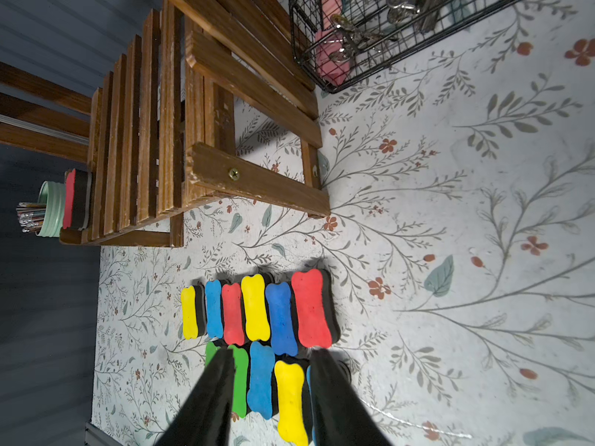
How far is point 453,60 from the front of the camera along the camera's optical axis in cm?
23.1

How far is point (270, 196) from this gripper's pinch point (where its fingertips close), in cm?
12.2

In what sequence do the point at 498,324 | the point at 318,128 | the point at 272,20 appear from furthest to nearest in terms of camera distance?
the point at 318,128
the point at 272,20
the point at 498,324

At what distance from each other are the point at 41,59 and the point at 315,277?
0.708 meters

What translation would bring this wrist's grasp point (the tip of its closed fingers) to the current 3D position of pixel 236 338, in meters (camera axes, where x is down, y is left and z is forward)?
(0.087, 0.070, 0.217)

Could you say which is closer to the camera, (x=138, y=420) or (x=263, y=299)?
(x=263, y=299)

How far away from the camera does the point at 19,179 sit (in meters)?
0.563

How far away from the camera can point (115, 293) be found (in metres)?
0.572

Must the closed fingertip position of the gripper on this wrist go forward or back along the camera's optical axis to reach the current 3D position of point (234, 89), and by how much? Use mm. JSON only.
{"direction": "forward", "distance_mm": 87}

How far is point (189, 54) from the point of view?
0.155m

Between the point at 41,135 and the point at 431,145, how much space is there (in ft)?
1.519

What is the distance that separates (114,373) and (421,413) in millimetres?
623

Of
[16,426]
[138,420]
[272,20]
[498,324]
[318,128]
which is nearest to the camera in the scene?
[498,324]

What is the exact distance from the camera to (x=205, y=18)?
16.5 centimetres

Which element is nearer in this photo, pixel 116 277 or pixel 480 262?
pixel 480 262

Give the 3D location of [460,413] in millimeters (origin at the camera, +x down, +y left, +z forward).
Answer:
(134, -122, 206)

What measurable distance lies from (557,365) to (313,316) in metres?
0.170

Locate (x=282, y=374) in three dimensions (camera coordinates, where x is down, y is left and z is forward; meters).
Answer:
(0.149, 0.018, 0.268)

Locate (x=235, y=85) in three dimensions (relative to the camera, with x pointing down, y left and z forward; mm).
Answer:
(-96, 47, 182)

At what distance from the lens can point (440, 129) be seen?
0.232 m

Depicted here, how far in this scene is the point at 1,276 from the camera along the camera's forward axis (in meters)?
0.515

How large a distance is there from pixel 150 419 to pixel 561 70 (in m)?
0.670

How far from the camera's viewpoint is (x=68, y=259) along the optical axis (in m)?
0.619

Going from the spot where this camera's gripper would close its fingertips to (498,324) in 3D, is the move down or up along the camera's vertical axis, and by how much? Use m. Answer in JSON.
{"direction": "down", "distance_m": 0.020}

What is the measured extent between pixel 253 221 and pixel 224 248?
0.068 metres

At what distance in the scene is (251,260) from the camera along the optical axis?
0.340 m

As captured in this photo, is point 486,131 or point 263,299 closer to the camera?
point 486,131
